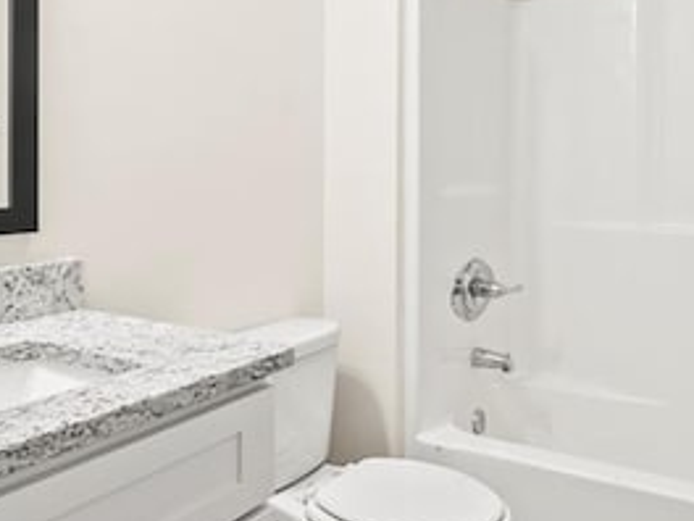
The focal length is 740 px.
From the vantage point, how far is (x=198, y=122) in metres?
1.78

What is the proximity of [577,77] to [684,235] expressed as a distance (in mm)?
651

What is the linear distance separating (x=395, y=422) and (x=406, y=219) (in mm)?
565

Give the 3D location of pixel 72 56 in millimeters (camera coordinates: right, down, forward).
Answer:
(-547, -416, 1492)

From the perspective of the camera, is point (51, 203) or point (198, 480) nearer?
point (198, 480)

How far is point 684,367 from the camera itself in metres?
2.43

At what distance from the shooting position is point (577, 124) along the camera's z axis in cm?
254

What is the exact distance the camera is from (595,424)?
2.54m

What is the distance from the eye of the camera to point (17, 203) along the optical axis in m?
1.41

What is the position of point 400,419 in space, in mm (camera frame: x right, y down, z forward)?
(161, 429, 2161)

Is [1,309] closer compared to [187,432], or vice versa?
[187,432]

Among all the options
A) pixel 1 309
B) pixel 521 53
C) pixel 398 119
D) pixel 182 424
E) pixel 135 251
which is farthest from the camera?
pixel 521 53

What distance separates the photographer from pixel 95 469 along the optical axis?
919 mm

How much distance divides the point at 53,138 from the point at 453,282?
1.26 m

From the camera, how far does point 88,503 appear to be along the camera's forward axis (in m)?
0.92

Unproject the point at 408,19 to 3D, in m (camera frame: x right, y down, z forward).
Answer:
(0.18, -0.69, 2.02)

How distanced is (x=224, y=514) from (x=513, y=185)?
181 cm

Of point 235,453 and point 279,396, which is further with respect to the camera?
point 279,396

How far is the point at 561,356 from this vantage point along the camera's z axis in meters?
2.66

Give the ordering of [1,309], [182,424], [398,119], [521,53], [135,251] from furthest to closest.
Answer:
[521,53]
[398,119]
[135,251]
[1,309]
[182,424]

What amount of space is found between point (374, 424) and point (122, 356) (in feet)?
3.72

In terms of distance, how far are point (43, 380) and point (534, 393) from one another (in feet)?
5.88

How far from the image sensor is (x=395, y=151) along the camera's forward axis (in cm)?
207
